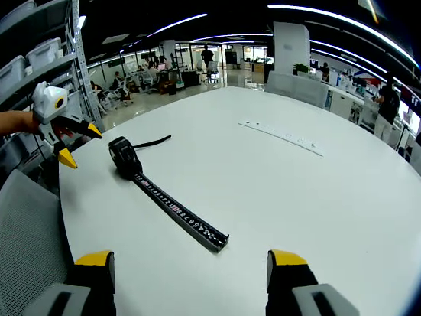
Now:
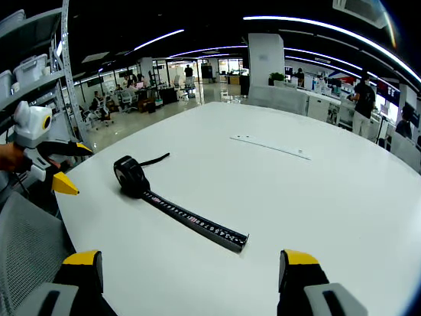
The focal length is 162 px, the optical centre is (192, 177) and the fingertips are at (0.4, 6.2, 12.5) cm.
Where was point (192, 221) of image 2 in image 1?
[173, 210]
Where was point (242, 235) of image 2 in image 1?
[222, 234]
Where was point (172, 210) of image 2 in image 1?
[157, 196]
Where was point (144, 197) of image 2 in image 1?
[135, 180]
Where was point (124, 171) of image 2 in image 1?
[116, 151]
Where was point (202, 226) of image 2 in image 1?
[182, 218]
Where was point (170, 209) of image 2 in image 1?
[155, 194]
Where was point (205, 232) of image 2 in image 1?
[184, 224]
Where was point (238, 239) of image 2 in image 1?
[217, 237]
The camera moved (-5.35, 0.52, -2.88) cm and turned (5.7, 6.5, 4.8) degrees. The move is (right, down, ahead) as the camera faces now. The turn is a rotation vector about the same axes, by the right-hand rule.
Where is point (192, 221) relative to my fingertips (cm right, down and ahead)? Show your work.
Match in image 1: (173, 210)
Lens distortion: small
Corrected for the turn = (173, 210) rotated by (-5.7, -6.5, -4.8) degrees = (157, 230)
Shift in x = 157 − 192 = -35 px
Pixels from centre = 157 − 192 = -35 px
Depth = (focal length × move right − pixels from centre × move ahead) / shift = (162 × (-5.35) − (-35) × (-2.88)) / (-35) = (-866.7 − 100.8) / (-35) = -967.5 / (-35) = 27.6 cm
Right of the camera ≈ 0.0 cm
Down from the camera ≈ 7.8 cm
From the fingertips = (right, down, depth) − fingertips = (0.0, 7.8, 27.6) − (0.4, 6.2, 12.5) = (-0.4, 1.6, 15.1) cm
Would the fingertips close on that exact spot? no
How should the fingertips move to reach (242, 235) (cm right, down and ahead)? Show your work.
Match in image 1: (222, 234)
Lens distortion: too large to triangulate
Estimated depth ≈ 23.5 cm
Right of the camera ≈ 8.0 cm
Down from the camera ≈ 9.2 cm
From the fingertips = (right, down, depth) − fingertips = (8.0, 9.2, 23.5) − (0.4, 6.2, 12.5) = (7.6, 3.0, 11.0) cm
Would the fingertips close on that exact spot? no
